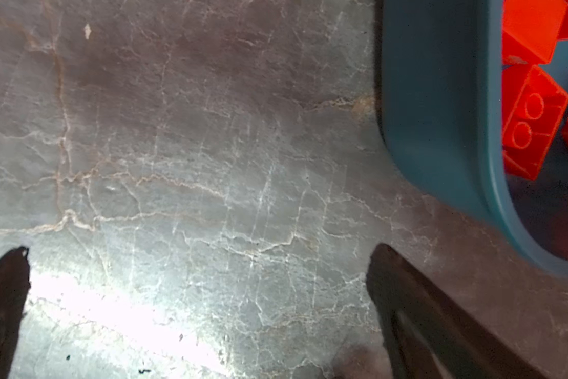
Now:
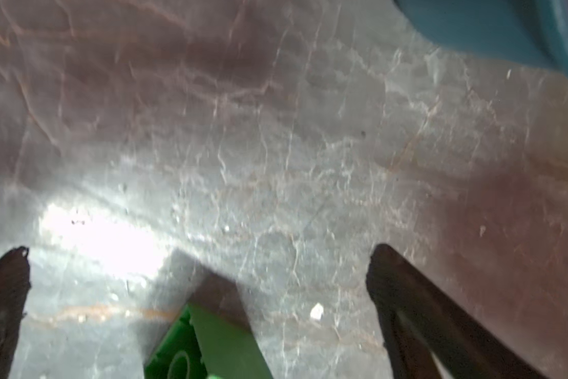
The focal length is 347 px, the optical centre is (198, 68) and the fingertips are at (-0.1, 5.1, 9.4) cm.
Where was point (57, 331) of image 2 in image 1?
out of view
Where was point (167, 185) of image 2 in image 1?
[215, 331]
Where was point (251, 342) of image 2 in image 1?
out of view
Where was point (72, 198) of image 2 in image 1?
[140, 350]
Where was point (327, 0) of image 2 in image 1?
[335, 162]
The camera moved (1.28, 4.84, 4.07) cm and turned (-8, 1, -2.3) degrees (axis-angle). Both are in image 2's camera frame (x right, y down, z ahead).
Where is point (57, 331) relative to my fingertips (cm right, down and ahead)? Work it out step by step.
Same point in image 1: out of view, so can't triangulate
Depth ≈ 13.0 cm
Right of the camera ≈ -5.3 cm
Down from the camera ≈ 9.2 cm
Offset = (right, down, depth) - fingertips = (-5.3, 9.2, 13.0) - (-0.1, 5.1, 9.4) = (-5.2, 4.1, 3.6) cm
If I closed now, would that point be between the fingertips? no
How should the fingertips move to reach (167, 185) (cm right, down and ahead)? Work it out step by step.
Same point in image 1: (215, 331)
Lens distortion: small, but non-square pixels can throw off triangulation
Depth ≈ 13.4 cm
Right of the camera ≈ -1.2 cm
Down from the camera ≈ 4.2 cm
Offset = (right, down, depth) - fingertips = (-1.2, 4.2, 13.4) - (-0.1, 5.1, 9.4) = (-1.1, -0.9, 4.0) cm
If I closed now, would that point be between the fingertips? no
